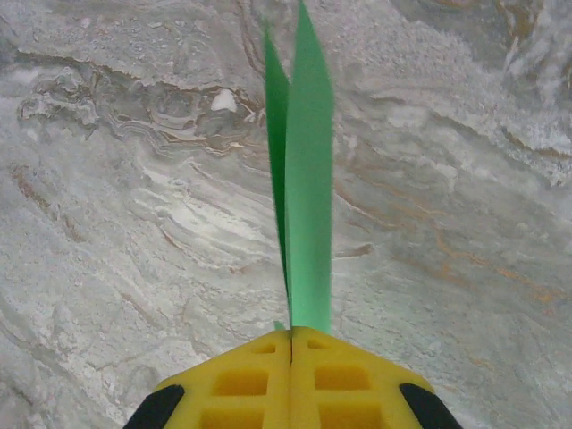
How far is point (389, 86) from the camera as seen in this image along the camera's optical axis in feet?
0.749

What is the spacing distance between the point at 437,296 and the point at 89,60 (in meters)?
0.347

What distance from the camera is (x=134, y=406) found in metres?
0.253

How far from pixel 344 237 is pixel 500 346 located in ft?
0.344

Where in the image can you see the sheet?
(308, 179)

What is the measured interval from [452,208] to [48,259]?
1.051 ft

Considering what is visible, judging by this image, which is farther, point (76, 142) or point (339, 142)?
point (76, 142)

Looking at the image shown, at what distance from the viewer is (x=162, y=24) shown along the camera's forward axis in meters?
0.295

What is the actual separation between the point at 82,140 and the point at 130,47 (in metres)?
0.092

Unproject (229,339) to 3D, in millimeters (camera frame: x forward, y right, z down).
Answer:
(238, -40, 85)

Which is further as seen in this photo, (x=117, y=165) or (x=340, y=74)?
(x=117, y=165)

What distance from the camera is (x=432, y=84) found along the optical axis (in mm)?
220

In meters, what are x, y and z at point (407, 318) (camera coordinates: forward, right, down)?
(0.206, 0.071, 0.061)

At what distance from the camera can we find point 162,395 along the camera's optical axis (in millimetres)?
61

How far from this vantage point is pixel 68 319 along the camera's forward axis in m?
0.283

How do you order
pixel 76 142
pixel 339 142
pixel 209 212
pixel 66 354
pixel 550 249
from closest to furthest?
pixel 550 249 → pixel 339 142 → pixel 209 212 → pixel 66 354 → pixel 76 142

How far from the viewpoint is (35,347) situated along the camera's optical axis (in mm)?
289

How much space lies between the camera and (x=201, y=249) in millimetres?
254
